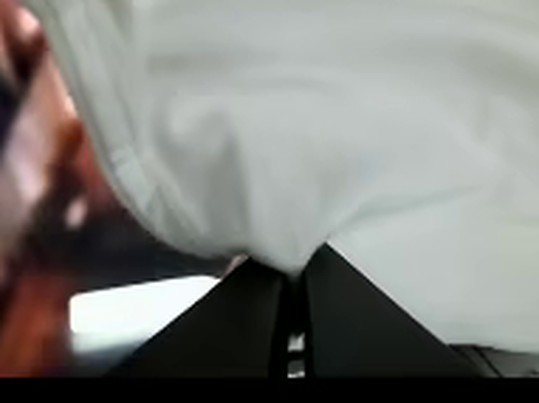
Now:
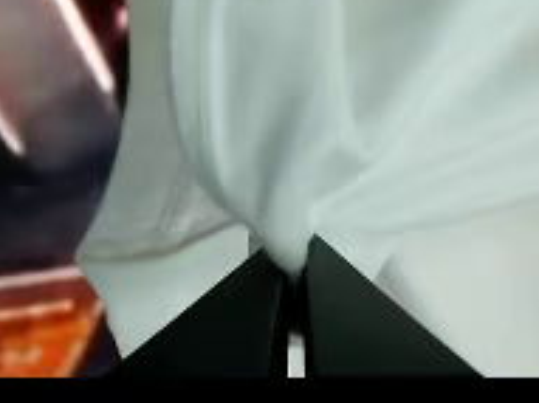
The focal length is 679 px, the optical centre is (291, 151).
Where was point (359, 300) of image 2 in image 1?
on the gripper
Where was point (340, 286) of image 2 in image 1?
on the gripper
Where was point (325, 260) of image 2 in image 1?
on the gripper
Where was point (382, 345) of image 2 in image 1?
on the gripper
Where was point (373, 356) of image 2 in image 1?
on the gripper
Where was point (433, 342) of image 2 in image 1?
on the gripper
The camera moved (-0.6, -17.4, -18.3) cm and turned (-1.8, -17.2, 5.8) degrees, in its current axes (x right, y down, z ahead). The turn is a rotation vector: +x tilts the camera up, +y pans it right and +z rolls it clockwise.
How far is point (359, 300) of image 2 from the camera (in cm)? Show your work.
In image 1: it moves with the camera, so can't triangulate
Depth by eye ≈ 13.7 cm
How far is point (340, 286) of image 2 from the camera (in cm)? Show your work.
In image 1: it moves with the camera, so can't triangulate
Depth by eye ≈ 14.2 cm
